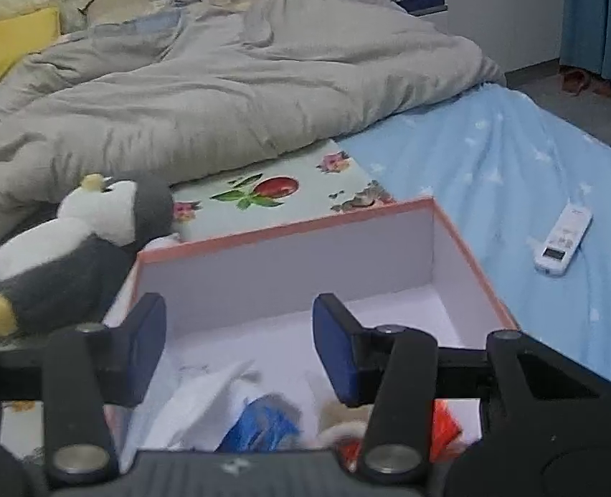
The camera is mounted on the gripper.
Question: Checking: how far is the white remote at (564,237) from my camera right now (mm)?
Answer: 607 millimetres

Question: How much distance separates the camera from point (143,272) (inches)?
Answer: 20.3 inches

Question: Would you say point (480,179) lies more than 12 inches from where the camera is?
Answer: yep

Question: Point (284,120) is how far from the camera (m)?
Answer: 0.849 metres

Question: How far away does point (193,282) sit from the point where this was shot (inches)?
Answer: 21.1 inches

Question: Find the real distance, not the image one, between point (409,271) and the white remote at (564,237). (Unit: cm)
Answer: 21.4 centimetres

